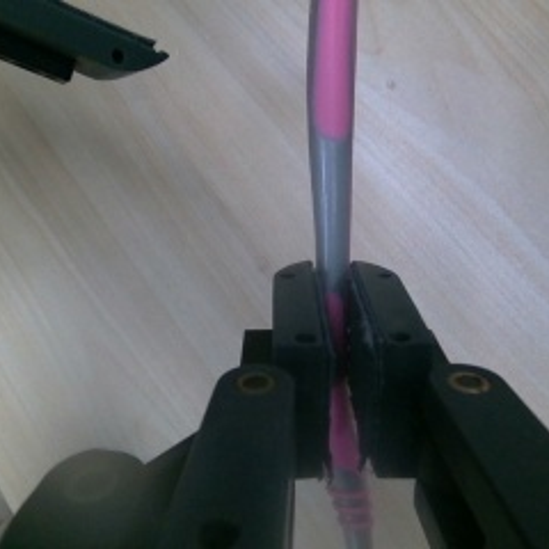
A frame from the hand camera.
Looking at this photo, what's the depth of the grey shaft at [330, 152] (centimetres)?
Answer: Its depth is about 8.3 centimetres.
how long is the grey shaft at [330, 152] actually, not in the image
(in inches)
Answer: Maybe 1.1 inches.
